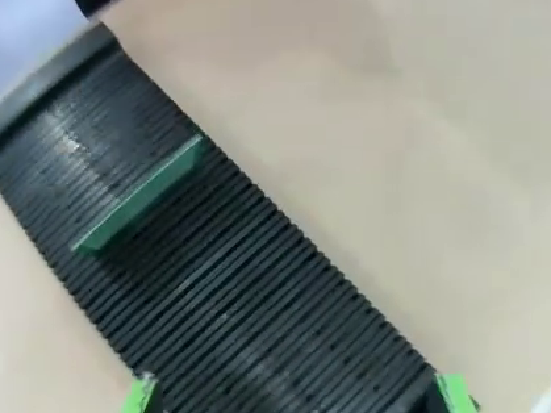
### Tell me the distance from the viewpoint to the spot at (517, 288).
40.1 cm.

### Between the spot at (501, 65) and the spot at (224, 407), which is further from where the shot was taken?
The spot at (501, 65).

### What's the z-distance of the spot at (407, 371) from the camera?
35.4 cm.

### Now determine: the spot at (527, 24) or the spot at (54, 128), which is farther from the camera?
The spot at (527, 24).

